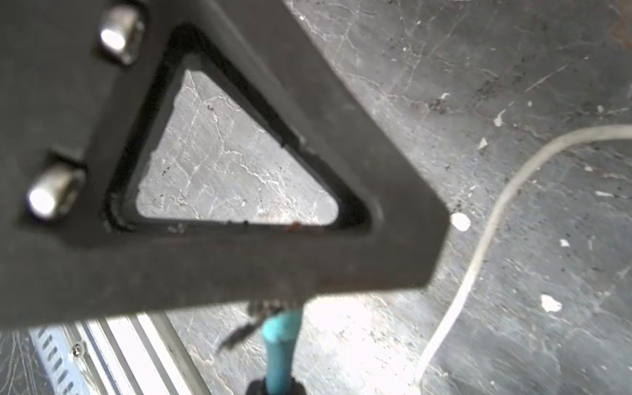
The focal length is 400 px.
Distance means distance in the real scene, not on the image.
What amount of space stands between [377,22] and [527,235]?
5.14 inches

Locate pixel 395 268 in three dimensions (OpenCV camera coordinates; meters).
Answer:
(0.014, 0.012, 0.075)

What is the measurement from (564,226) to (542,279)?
2.5cm

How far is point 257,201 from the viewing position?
25.9 centimetres

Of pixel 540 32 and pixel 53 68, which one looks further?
pixel 540 32

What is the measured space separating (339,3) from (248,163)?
0.11 meters

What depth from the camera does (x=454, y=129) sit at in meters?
0.21

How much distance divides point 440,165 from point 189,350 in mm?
203

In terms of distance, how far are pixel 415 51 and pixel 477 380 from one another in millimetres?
161

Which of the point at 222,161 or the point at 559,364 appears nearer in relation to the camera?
the point at 559,364

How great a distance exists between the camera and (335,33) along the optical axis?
0.24 m

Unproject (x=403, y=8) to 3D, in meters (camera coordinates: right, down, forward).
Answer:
(0.048, -0.099, 0.222)

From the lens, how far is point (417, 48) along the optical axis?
220 mm

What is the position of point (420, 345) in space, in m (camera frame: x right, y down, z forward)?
(0.053, 0.072, 0.221)

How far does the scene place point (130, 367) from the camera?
0.987 ft

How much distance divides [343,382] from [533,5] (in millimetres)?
210

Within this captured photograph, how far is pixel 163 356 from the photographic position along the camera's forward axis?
0.29 meters

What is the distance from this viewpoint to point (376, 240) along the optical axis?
7.2 centimetres

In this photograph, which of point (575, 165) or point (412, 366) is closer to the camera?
point (575, 165)

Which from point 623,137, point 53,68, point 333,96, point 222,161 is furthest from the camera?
point 222,161

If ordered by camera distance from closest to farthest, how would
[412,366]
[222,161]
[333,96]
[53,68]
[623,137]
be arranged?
[53,68], [333,96], [623,137], [412,366], [222,161]

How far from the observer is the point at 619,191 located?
0.619ft

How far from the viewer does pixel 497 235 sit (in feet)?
0.68
